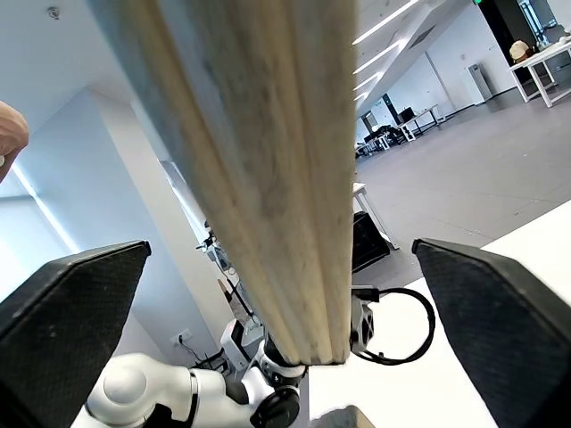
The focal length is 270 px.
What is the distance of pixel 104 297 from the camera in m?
0.075

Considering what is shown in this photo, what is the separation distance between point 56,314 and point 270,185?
0.056 m

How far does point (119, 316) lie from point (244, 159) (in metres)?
0.060

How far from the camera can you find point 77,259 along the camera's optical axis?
0.221ft

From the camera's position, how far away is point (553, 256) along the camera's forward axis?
490 mm

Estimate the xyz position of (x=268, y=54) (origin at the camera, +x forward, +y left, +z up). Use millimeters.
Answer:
(52, 3, 34)

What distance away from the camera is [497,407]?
6.2 cm

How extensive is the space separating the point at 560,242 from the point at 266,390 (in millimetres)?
600

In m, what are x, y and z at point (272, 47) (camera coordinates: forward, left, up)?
(0.052, 0.002, 0.035)

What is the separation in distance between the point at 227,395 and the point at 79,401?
32.9 cm

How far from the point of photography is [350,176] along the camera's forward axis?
0.079 m

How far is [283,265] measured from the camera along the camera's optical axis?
0.096m

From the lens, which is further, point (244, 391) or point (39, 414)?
point (244, 391)

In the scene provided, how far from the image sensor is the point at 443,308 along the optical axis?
0.080 m

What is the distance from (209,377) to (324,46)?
383mm

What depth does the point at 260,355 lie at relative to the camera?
14.39 inches

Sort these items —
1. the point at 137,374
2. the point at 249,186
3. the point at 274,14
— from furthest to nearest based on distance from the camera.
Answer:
the point at 137,374 > the point at 249,186 > the point at 274,14

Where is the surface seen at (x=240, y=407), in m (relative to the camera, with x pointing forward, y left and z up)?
(0.343, 0.054, -0.224)

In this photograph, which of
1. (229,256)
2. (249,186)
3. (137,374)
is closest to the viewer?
(249,186)

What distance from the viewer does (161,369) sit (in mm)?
315

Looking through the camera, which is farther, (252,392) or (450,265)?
(252,392)

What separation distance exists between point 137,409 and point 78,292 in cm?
28.5

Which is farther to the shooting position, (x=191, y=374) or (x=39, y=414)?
(x=191, y=374)
